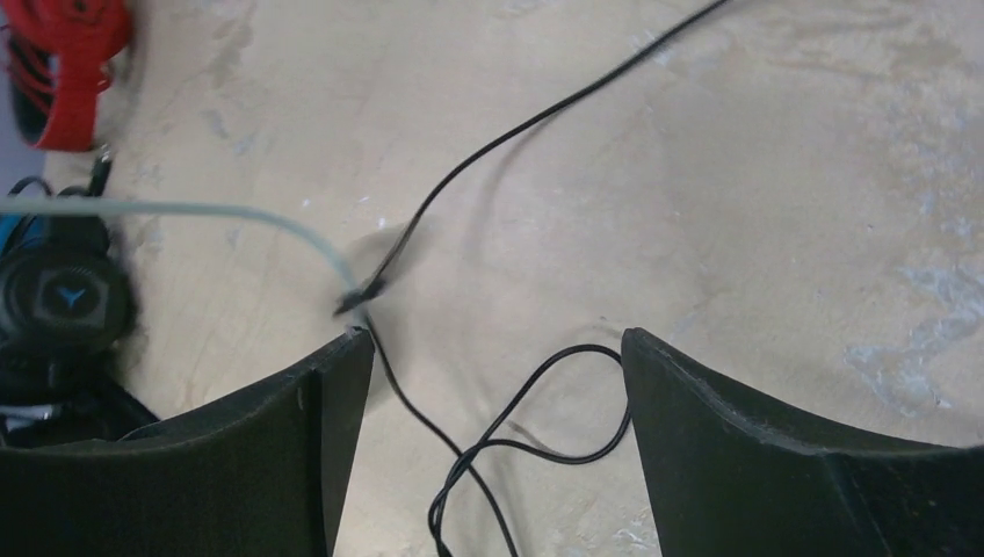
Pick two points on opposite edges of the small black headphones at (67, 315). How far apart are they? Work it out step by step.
Actual size ≈ 15.4 cm
Edges: (67, 216), (67, 396)
Size in the image = 396 - 216 = 180 px
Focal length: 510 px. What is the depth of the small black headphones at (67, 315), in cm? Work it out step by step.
Depth = focal length × actual size / size in the image = 510 × 15.4 / 180 = 43.6 cm
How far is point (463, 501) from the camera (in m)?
0.291
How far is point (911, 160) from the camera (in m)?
0.194
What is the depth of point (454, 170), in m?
0.294
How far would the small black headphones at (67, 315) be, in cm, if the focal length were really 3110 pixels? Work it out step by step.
Depth = focal length × actual size / size in the image = 3110 × 15.4 / 180 = 266.1 cm
